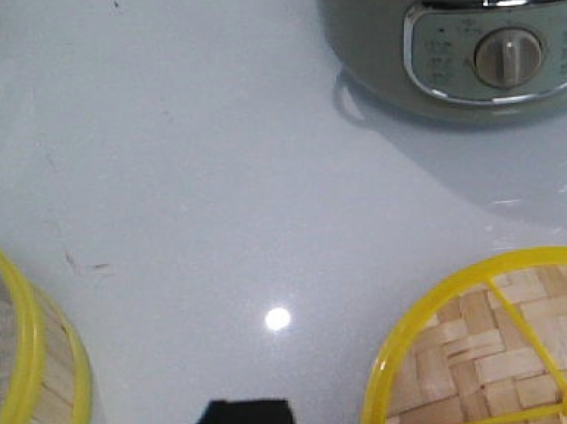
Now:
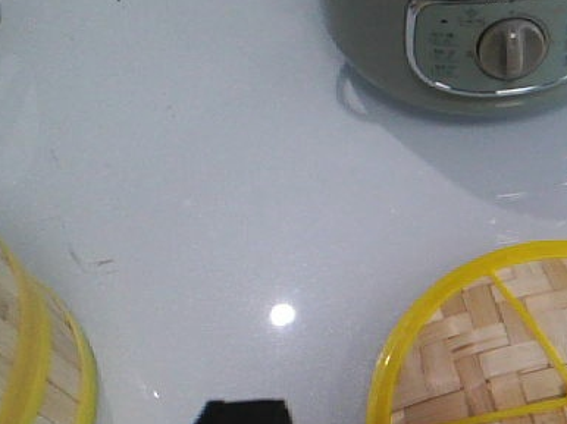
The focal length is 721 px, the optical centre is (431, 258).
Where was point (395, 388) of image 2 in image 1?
[391, 393]
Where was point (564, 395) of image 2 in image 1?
[559, 401]
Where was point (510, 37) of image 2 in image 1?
[507, 46]
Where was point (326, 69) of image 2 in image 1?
[324, 76]
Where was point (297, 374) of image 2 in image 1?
[292, 379]
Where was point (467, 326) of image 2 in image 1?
[463, 332]
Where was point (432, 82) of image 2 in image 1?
[429, 90]
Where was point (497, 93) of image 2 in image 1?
[494, 101]
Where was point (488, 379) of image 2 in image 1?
[483, 385]
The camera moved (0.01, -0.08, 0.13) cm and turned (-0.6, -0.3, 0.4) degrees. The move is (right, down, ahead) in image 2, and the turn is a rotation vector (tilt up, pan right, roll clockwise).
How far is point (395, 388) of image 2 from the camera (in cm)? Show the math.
Match in image 1: (391, 393)
Lens distortion: small
Without the rotation = (391, 393) rotated by (0.6, 0.3, -0.4) degrees = (396, 385)
Disparity in y = 385 - 388 = -3 px, too small to triangulate
Depth ~ 38.9 cm
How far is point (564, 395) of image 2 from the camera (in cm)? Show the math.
Match in image 1: (559, 401)
Lens distortion: small
Without the rotation = (559, 401) rotated by (0.6, 0.3, -0.4) degrees = (564, 392)
Disparity in y = 392 - 395 = -3 px, too small to triangulate
Depth ~ 36.2 cm
